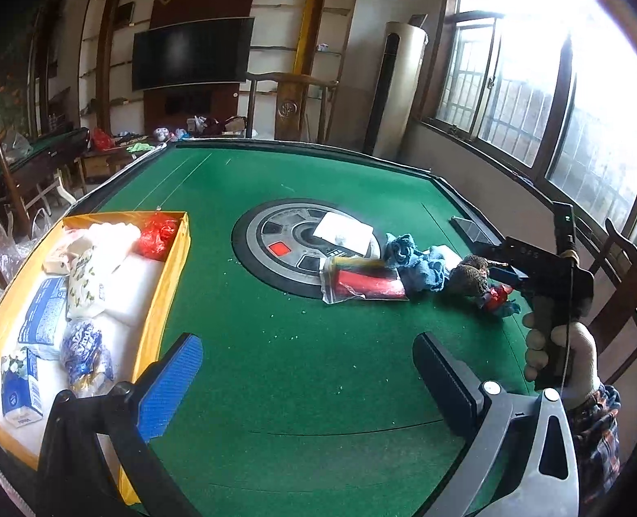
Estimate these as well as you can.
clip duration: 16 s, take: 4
How long would a straight line from the green felt table at <279, 361> to the surface at <192, 166> be?
19 inches
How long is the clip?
The clip is 16 s long.
If I'm looking through this camera, how far away is the green felt table at <279, 361>?
8 inches
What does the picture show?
A gripper's view of a green table holding a box of packaged goods, a round dark device and some cloths, with a gloved hand at the right.
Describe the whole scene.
A green-topped table fills the middle of a room, with a yellow-rimmed box of packaged items on the left and a round dark device with papers and cloths near the far side. Black gripper jaws show at the bottom, and a gloved hand holds another black device on the right. Behind the table are a wall-mounted TV, shelves, a tall white and black unit and large windows.
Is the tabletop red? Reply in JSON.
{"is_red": false, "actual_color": "green"}
